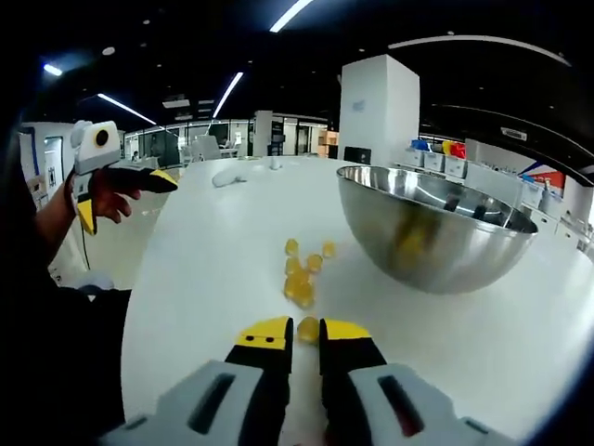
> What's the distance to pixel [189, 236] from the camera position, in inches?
9.0
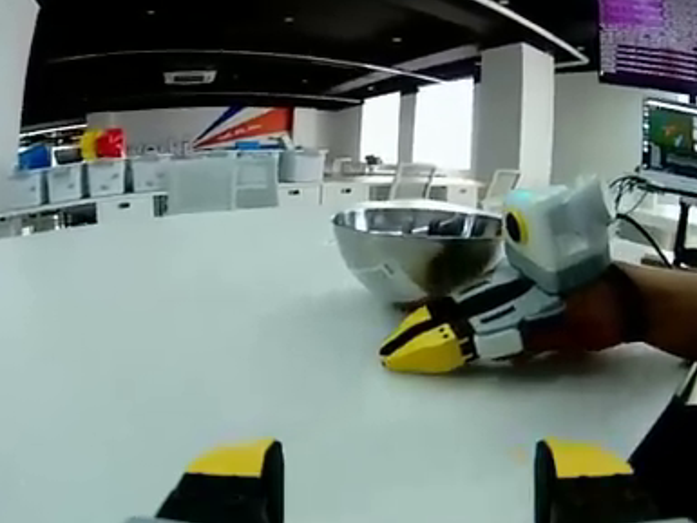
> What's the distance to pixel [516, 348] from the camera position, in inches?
9.6
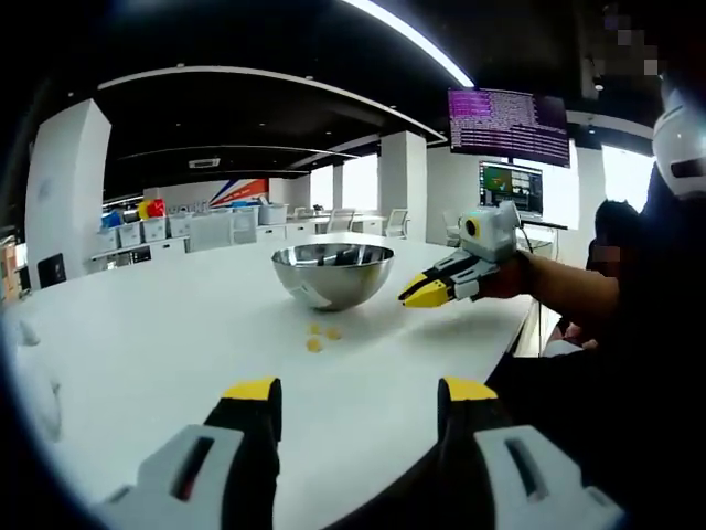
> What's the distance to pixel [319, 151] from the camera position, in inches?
209.9
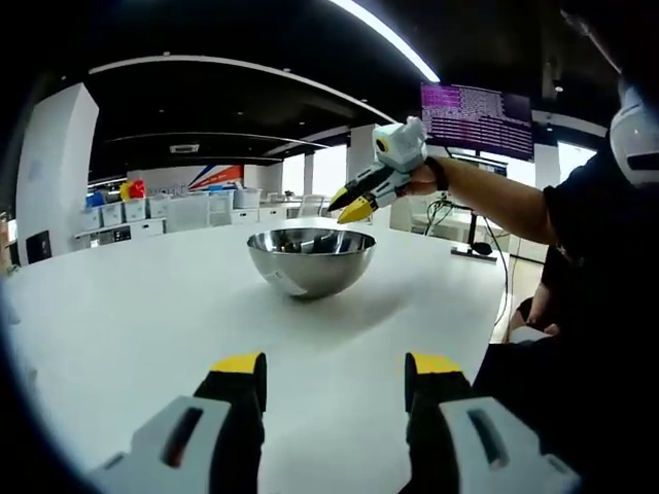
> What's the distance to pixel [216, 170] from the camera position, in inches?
240.2
